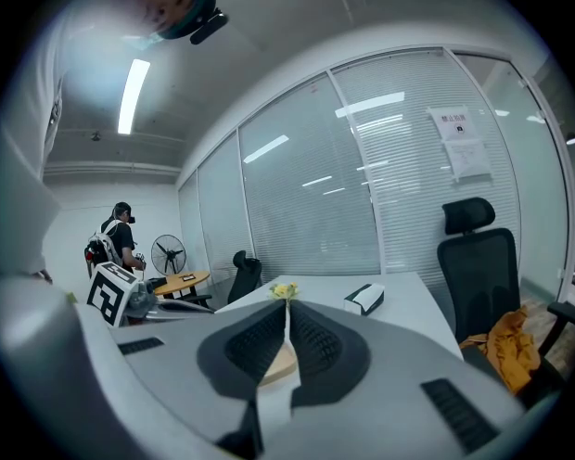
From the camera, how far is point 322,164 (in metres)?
0.91

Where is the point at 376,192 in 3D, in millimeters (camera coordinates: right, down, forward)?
(534, -227, 744)

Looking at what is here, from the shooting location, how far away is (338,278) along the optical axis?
0.89 m

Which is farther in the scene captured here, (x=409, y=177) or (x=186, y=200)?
(x=186, y=200)

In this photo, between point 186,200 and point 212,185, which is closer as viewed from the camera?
point 212,185

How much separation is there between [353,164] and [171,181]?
3.59 m

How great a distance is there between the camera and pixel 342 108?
77.2 centimetres

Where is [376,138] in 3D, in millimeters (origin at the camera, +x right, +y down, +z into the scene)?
(560, -576, 693)

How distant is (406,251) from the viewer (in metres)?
0.67

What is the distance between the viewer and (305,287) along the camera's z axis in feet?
2.82

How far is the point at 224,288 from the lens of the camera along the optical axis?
1.77m

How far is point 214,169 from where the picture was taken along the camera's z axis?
1654 mm

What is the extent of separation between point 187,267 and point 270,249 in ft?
8.01

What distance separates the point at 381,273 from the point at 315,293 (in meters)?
0.43

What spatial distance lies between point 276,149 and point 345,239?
0.92m

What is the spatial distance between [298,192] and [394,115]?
2.843 ft

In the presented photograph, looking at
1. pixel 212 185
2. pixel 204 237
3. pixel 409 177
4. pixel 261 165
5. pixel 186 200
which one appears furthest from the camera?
pixel 186 200

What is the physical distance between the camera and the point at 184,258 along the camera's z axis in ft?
7.21

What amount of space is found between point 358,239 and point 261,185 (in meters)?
0.91

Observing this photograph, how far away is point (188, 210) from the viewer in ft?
7.33

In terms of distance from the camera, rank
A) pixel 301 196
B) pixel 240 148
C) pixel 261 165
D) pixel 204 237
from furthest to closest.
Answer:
pixel 204 237, pixel 240 148, pixel 261 165, pixel 301 196

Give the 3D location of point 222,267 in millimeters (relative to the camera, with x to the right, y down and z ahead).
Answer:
(-869, 499, 1733)

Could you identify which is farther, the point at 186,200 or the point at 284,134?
the point at 186,200
